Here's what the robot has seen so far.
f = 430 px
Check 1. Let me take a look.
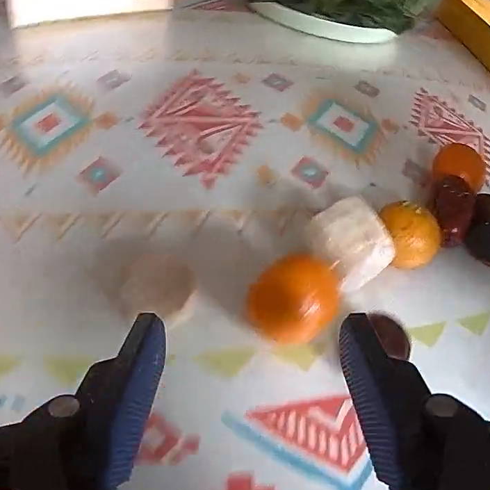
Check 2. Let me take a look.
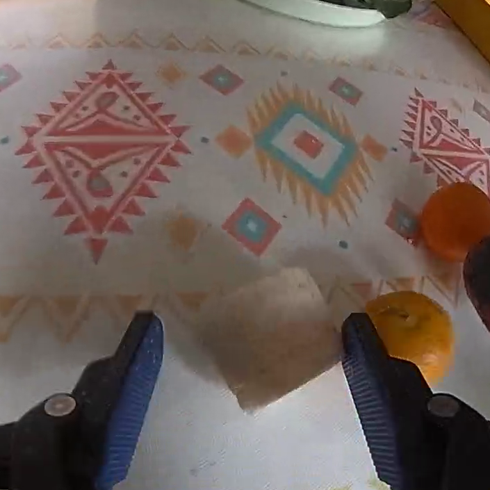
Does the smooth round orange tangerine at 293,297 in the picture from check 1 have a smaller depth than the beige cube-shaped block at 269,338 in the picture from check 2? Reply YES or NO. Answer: NO.
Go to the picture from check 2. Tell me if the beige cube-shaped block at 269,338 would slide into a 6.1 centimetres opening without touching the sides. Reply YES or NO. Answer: YES.
